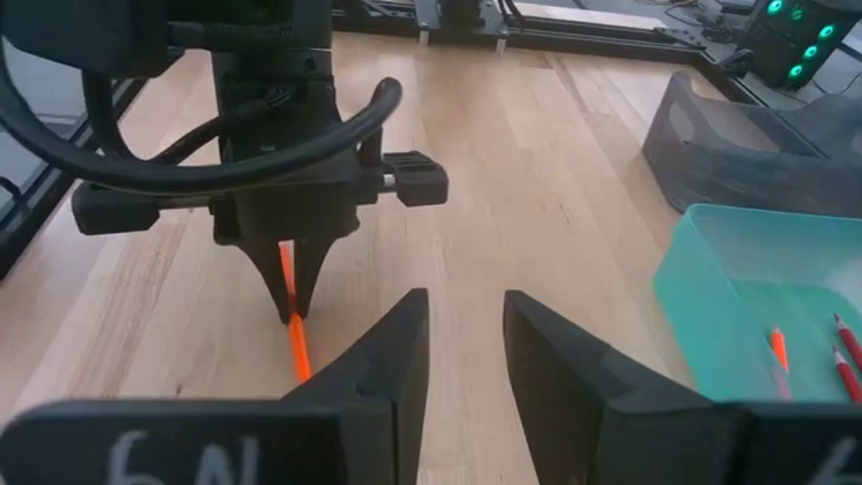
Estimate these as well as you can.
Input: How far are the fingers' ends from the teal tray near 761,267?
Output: That's about 34.7 centimeters.
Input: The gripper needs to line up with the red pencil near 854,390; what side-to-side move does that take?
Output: 27.4 centimeters right.
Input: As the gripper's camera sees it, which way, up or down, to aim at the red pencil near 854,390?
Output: Go down to aim at the red pencil near 854,390.
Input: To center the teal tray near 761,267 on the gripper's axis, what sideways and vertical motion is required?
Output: Aligning the claw with the teal tray near 761,267 in gripper coordinates takes 25.4 centimeters right and 8.7 centimeters down.
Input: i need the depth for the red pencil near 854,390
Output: Around 29.1 centimeters.
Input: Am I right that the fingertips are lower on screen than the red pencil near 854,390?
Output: No.
